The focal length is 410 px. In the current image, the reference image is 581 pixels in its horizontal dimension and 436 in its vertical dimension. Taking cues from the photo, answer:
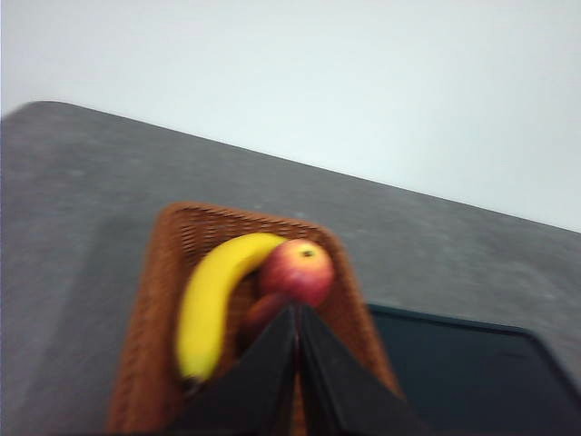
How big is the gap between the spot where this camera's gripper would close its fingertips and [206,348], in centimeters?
20.3

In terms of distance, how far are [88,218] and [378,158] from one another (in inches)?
20.47

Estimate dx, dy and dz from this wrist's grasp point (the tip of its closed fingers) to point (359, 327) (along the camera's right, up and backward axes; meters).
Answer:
(0.052, -0.064, -0.232)

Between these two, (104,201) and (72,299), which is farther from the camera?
(104,201)

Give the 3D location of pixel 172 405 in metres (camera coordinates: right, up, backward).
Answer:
(-0.088, -0.133, -0.294)

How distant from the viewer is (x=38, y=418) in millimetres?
270

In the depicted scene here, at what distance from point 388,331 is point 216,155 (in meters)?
0.406

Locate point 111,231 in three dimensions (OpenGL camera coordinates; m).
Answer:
(-0.202, -0.014, -0.448)

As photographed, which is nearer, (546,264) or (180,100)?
(180,100)

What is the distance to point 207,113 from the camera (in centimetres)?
70.4

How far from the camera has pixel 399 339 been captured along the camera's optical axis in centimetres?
44.4

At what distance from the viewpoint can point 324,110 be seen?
0.720m

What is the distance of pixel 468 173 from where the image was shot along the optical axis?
2.693ft

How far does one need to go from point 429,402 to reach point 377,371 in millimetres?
103

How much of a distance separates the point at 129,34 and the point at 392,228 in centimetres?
50.4

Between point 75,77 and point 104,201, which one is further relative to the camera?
point 75,77

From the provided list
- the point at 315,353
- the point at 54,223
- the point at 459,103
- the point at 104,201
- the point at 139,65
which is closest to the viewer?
the point at 315,353

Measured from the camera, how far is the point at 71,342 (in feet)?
1.060

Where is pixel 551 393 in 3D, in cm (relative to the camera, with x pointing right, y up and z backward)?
(27.4, -18.9, -44.5)

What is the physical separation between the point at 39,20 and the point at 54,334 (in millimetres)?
504

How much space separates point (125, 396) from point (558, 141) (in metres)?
0.853

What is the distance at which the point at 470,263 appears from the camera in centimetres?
64.9

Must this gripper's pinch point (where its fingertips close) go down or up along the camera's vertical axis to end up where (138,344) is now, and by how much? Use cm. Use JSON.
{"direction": "down", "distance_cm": 5.2}

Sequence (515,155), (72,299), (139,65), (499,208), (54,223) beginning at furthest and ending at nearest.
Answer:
(499,208) → (515,155) → (139,65) → (54,223) → (72,299)

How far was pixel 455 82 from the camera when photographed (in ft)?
2.327

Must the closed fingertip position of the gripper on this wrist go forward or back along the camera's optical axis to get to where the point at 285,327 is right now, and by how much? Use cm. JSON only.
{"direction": "back", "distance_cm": 1.8}

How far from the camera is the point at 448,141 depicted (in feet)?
2.543
